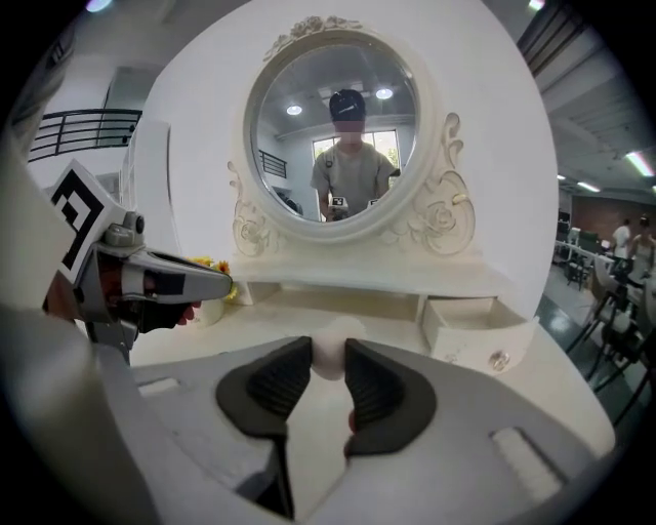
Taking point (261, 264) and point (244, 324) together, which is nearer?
point (244, 324)

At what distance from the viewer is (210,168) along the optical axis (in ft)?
1.337

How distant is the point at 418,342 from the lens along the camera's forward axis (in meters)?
0.217

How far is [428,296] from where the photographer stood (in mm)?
240

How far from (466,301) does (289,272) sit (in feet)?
1.168

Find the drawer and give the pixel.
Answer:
(482, 333)

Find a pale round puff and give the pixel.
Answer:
[328,356]

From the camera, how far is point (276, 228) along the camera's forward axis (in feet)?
1.346

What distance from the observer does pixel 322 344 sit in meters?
0.111

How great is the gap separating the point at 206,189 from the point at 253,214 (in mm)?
253

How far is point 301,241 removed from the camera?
1.312 feet

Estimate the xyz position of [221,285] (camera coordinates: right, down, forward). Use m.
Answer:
(-0.111, 0.024, 0.142)

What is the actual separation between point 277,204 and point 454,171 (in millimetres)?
423

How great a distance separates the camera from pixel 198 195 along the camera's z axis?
0.465 meters

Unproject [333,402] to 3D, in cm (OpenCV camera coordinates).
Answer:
(0.6, 16.5, 14.5)

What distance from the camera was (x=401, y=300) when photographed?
0.338m

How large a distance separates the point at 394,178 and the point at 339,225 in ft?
0.515

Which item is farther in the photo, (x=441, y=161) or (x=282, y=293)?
(x=282, y=293)

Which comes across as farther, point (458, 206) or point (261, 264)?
point (261, 264)
